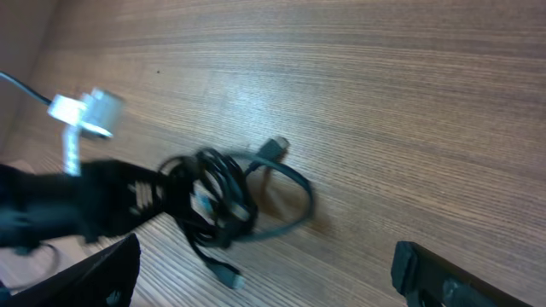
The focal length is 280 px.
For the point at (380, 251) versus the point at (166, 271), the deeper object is the point at (166, 271).
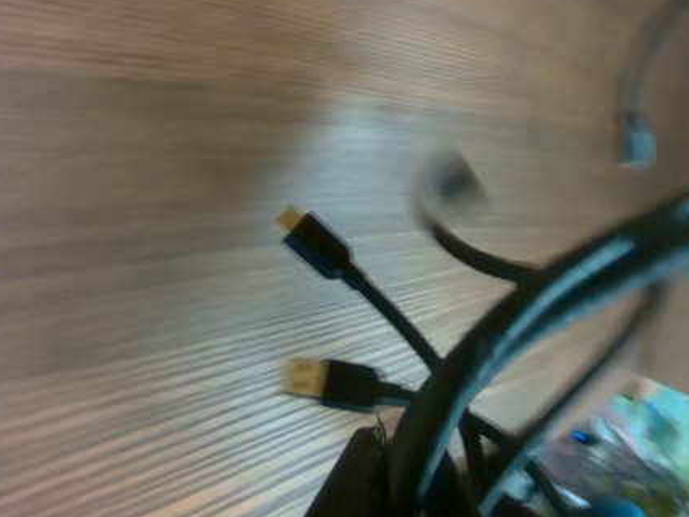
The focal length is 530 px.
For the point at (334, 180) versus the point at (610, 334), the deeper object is the point at (610, 334).
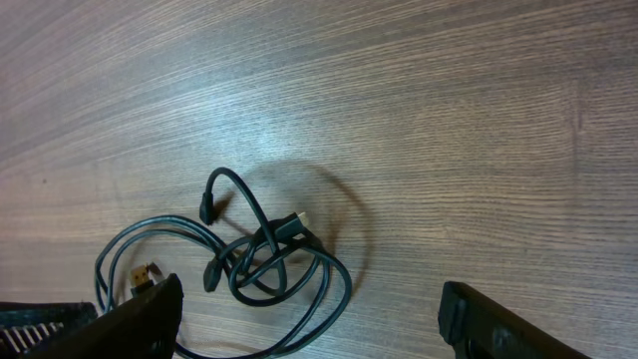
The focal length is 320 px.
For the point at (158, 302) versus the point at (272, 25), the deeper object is the point at (272, 25).
